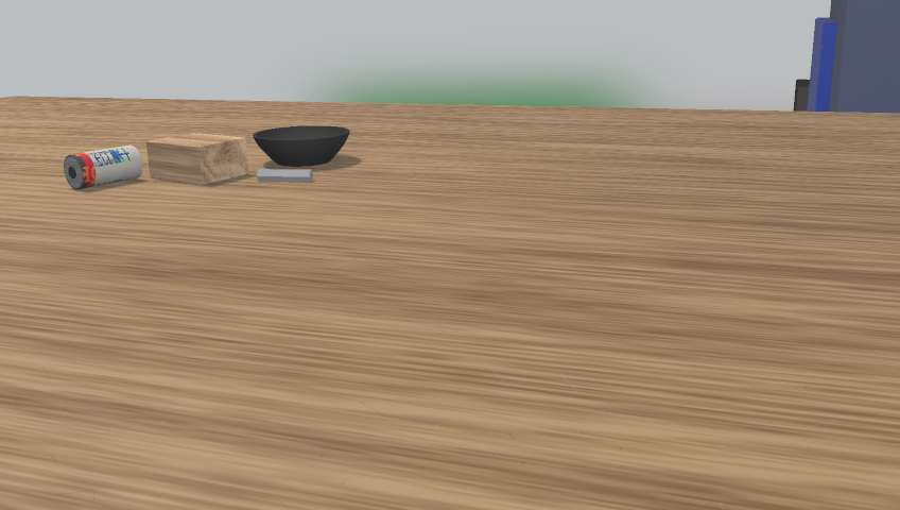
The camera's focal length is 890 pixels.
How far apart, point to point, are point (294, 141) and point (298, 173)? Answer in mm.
50 millimetres.
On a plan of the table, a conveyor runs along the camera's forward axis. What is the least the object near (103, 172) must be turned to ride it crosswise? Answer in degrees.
52 deg.
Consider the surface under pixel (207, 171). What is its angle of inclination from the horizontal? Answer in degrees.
90 deg.
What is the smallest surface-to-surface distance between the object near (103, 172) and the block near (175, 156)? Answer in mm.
7 millimetres.
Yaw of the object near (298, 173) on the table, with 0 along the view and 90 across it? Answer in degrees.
81 deg.
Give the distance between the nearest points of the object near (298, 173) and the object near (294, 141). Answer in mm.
39 millimetres.
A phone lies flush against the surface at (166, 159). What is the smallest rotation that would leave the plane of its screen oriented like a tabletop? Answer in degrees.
90 deg.
